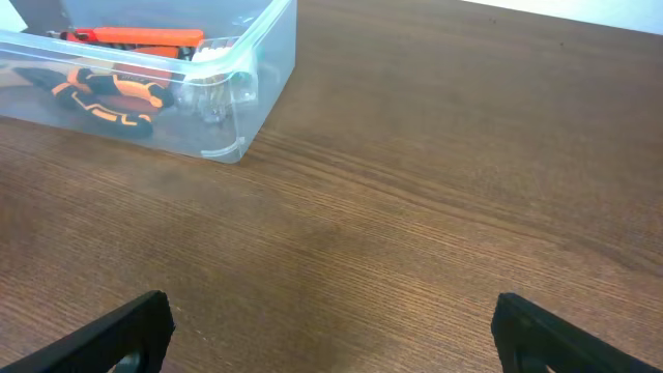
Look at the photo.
The left-right offset of the orange bar at (125,35) with respect to the end effector is 23cm to the left.
In the pointing direction, the distance still to close between the jaws and the orange bar at (125,35) is 33cm.
In the gripper's frame, the orange bar at (125,35) sits relative to its pointing line, up or down, at 7cm up.
